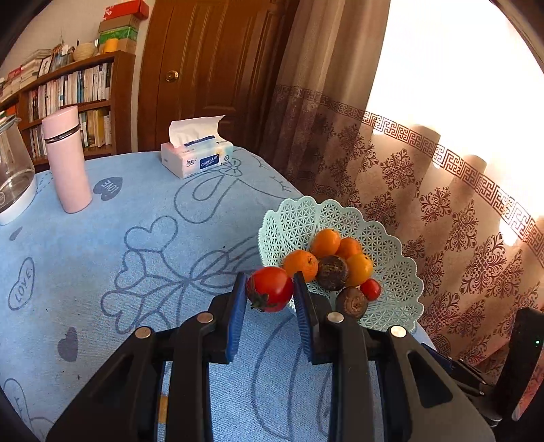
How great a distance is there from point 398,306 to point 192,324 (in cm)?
23.1

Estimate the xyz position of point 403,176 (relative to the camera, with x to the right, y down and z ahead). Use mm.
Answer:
(432, -153, 565)

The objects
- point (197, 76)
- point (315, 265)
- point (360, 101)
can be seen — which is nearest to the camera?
point (315, 265)

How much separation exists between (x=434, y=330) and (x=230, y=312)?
50.3 centimetres

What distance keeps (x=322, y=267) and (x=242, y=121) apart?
1158mm

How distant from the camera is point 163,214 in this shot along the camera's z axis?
26.7 cm

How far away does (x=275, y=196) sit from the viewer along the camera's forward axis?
0.361m

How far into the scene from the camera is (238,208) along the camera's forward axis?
1.031 ft

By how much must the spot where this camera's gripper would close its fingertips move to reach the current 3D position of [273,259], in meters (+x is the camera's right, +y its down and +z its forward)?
(0.005, 0.004, 0.095)

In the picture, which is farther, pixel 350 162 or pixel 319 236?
pixel 350 162

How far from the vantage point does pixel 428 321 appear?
13.45 inches

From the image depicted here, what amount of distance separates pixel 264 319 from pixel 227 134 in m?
1.193

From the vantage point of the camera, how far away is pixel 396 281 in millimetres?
234

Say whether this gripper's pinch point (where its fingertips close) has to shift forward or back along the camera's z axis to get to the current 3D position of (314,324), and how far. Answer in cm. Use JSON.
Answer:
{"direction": "back", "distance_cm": 5.4}

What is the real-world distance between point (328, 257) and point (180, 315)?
0.168m

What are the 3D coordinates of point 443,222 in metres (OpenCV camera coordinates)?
(0.475, -0.006, 0.424)

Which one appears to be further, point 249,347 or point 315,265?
point 315,265

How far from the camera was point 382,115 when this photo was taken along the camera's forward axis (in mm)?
495

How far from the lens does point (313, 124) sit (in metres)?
0.815

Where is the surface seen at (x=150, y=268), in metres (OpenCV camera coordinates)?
(-0.132, 0.049, 0.201)

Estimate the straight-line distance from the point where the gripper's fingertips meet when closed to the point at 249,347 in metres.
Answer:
0.086

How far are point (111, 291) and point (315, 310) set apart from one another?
0.205 meters

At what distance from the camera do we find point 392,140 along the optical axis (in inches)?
20.21

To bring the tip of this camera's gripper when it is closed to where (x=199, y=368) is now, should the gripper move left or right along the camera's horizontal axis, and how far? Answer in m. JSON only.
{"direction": "left", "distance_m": 0.022}

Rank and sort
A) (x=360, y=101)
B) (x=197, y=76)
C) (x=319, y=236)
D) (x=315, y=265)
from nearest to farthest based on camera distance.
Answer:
(x=315, y=265) < (x=319, y=236) < (x=360, y=101) < (x=197, y=76)

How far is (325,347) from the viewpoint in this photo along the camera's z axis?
67 millimetres
